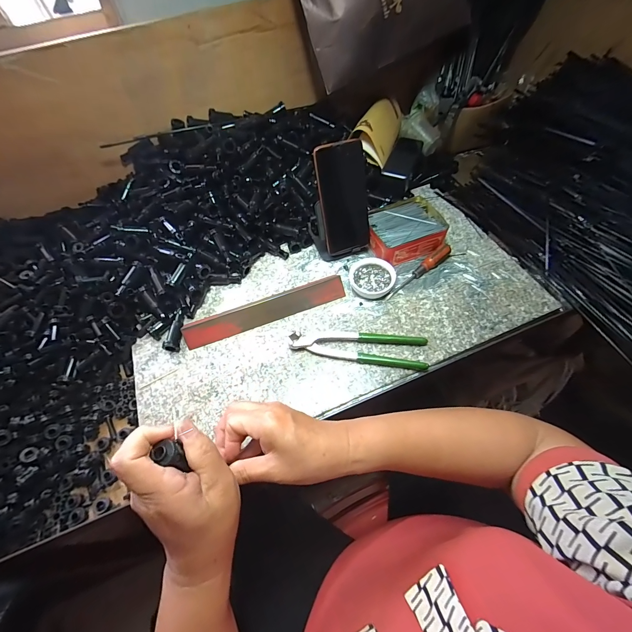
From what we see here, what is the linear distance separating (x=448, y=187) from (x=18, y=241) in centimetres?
88.1

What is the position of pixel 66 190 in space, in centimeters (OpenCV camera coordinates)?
(-52.2, -26.2, 64.1)

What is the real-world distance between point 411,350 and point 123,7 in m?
0.765

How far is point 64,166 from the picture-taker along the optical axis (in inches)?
24.23

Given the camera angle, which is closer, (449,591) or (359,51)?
(449,591)

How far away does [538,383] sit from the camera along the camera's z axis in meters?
0.819

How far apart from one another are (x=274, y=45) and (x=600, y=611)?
2.734ft

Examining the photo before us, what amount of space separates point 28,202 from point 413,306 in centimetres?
79.0

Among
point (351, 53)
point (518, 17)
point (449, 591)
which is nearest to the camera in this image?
point (449, 591)

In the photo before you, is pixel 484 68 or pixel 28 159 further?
pixel 484 68

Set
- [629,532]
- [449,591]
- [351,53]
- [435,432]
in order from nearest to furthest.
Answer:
[629,532]
[449,591]
[435,432]
[351,53]

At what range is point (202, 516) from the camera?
0.689 feet

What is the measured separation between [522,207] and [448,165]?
0.746ft

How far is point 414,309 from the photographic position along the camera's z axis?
491mm

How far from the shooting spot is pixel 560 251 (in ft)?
1.696

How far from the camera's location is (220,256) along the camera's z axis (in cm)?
54.0

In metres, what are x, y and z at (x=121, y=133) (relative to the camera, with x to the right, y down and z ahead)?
(-0.377, -0.354, 0.595)

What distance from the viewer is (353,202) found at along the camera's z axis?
0.510 metres

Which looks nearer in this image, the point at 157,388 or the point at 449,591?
the point at 449,591

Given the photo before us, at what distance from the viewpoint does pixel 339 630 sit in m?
0.284

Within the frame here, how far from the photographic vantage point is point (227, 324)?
481 mm

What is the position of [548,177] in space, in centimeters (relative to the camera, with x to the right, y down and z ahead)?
(42.3, -25.1, 55.7)

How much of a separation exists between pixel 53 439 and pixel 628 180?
3.061 feet
